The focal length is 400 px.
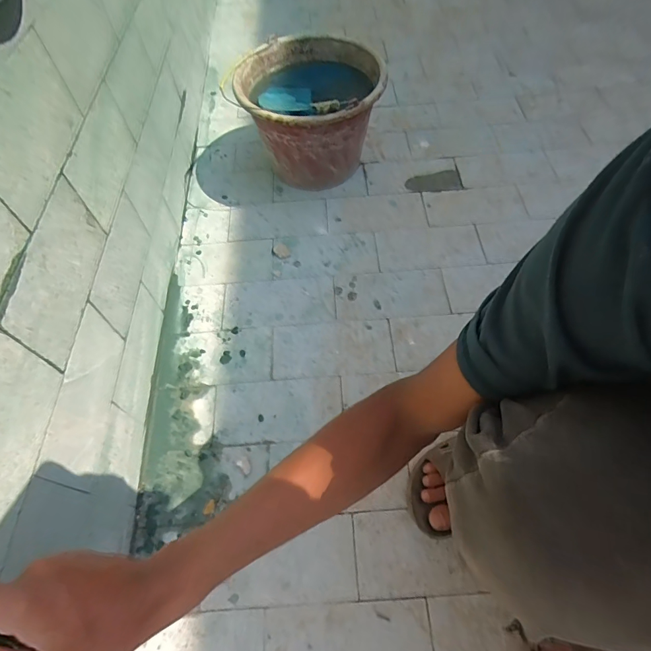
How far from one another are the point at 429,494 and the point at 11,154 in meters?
0.60

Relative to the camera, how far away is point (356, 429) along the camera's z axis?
338 millimetres

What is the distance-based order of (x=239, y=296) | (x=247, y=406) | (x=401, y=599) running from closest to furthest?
(x=401, y=599)
(x=247, y=406)
(x=239, y=296)

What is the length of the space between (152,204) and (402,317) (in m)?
0.47

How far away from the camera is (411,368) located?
658mm

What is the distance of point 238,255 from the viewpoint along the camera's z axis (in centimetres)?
77.8

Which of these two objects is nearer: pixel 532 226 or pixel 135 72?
pixel 135 72

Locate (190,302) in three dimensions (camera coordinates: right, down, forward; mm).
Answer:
(-246, -41, 731)

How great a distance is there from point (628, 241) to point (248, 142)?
0.93m

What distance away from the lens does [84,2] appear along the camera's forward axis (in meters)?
0.51

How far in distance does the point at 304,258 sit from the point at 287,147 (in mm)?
208

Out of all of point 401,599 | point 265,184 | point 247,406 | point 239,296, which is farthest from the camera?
point 265,184

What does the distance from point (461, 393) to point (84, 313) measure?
1.404ft

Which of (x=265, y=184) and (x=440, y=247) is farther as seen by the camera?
(x=265, y=184)

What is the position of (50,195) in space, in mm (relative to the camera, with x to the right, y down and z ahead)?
(-291, -138, 425)

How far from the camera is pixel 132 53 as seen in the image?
0.65 metres

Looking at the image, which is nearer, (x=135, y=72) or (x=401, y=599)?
(x=401, y=599)

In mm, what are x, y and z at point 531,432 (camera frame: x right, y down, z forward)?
(106, 55, 207)

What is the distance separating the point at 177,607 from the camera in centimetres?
27.9

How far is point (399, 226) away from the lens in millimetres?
804

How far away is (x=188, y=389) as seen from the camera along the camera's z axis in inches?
25.62

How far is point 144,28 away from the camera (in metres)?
0.70

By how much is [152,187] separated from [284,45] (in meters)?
0.39
